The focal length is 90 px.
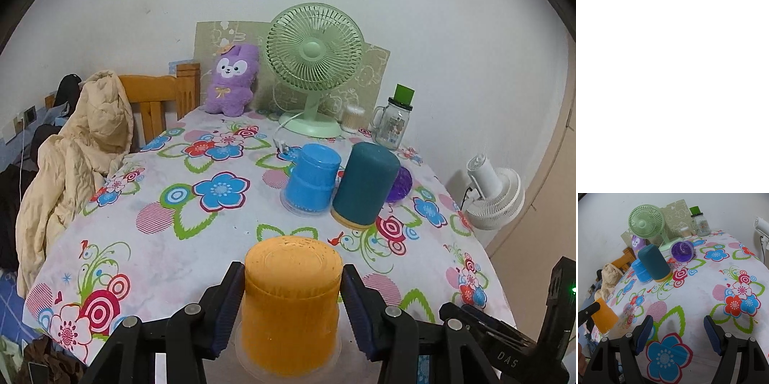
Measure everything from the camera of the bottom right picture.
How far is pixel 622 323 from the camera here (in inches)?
8.71

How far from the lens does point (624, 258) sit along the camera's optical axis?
753 millimetres

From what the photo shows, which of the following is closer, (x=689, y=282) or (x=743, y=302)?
(x=743, y=302)

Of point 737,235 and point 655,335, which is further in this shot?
point 737,235

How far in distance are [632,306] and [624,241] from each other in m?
0.715

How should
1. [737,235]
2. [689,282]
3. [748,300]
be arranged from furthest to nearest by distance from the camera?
[737,235] → [689,282] → [748,300]

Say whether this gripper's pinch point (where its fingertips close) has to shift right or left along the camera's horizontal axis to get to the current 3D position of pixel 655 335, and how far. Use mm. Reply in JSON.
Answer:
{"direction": "left", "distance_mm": 43}

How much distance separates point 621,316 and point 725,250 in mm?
405

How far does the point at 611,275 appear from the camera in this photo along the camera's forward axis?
743mm

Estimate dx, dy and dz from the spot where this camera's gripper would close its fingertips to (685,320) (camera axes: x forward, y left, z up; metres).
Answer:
(0.023, -0.014, -0.011)

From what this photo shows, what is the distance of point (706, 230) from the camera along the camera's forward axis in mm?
405

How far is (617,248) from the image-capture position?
722 mm

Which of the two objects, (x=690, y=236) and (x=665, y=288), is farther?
(x=690, y=236)

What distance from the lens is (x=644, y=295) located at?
263 mm

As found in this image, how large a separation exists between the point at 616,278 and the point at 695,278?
2.795 ft

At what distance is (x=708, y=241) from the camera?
354mm

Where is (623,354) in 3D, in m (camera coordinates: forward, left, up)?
(0.047, 0.039, -0.048)

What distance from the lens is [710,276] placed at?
0.197m

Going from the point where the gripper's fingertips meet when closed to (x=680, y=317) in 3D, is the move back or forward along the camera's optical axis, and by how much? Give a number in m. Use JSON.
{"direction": "forward", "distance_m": 0.032}

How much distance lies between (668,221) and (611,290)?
761 millimetres

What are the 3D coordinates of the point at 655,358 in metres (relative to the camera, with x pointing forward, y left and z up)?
(0.118, 0.032, -0.119)

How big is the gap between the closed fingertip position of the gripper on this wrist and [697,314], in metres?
0.040

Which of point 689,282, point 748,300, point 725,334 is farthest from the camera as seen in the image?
point 689,282

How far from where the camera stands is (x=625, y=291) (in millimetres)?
368

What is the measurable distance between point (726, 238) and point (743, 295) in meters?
0.332

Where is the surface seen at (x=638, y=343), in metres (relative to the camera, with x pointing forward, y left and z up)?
(0.066, 0.032, -0.048)

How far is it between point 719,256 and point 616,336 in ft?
1.264
